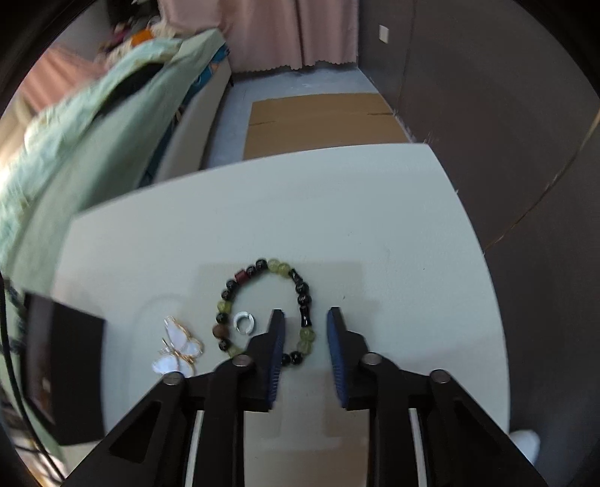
Out of point (x=449, y=339) and the white table near (x=338, y=210), which one is the farther away?
A) point (x=449, y=339) B) the white table near (x=338, y=210)
Answer: B) the white table near (x=338, y=210)
Please tell me the depth of the white butterfly clip near (x=176, y=348) as seen from the camera.
A) 18.2 centimetres B) 12.4 centimetres C) 5.8 centimetres D) 8.5 centimetres
Answer: B) 12.4 centimetres
dist the white table near (x=338, y=210) to the white butterfly clip near (x=176, y=348)?
A) 9.4 centimetres B) 14.1 centimetres
Answer: B) 14.1 centimetres
What's the camera's distance to point (x=386, y=202)?
A) 15.0 centimetres B) 23.7 centimetres C) 9.5 centimetres
Answer: A) 15.0 centimetres
How far away does point (x=276, y=440) sit from the point where this was shot?
A) 2.1 centimetres B) 9.9 centimetres C) 5.9 centimetres D) 3.5 centimetres
Answer: B) 9.9 centimetres
